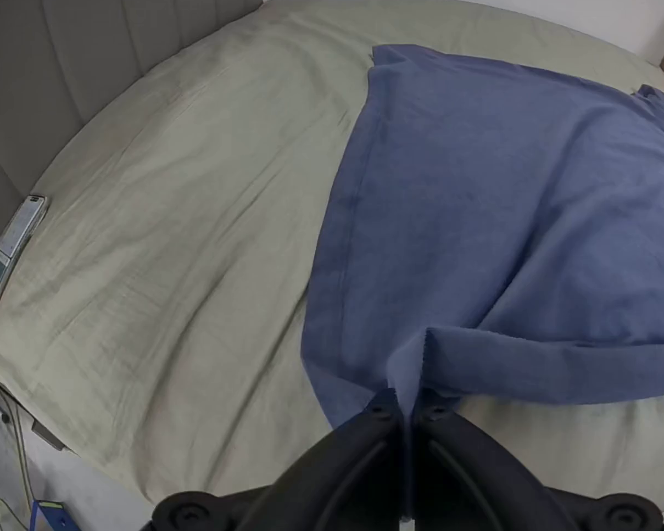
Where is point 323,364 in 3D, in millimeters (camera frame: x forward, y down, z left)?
(151, 49, 6)

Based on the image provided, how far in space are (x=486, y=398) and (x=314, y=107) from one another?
11.36 inches

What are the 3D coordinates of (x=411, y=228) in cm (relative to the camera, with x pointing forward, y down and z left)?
(18.9, -2.3, -4.9)

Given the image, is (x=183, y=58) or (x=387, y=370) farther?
(x=183, y=58)

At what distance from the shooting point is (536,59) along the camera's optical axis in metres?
0.368

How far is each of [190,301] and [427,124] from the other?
235 millimetres

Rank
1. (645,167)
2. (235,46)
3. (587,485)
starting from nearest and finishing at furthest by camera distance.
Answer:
1. (587,485)
2. (645,167)
3. (235,46)

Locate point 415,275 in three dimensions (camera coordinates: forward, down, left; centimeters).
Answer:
(17.1, 0.6, -4.7)

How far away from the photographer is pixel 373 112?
0.268 metres

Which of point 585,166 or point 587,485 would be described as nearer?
point 587,485

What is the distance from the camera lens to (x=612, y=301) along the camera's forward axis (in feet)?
0.463

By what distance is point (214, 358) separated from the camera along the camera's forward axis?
0.159 metres

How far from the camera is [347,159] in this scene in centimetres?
23.2

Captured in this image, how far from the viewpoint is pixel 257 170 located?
24.0 cm

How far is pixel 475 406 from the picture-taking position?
13.6 centimetres

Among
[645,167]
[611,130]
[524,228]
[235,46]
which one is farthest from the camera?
[235,46]

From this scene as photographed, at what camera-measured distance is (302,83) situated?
0.322 meters

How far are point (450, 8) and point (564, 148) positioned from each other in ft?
2.171

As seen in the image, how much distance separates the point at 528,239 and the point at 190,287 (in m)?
0.219

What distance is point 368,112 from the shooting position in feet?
0.883

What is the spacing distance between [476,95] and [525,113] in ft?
0.192

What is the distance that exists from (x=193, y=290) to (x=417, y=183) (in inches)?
6.52

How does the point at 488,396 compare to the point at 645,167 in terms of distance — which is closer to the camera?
the point at 488,396
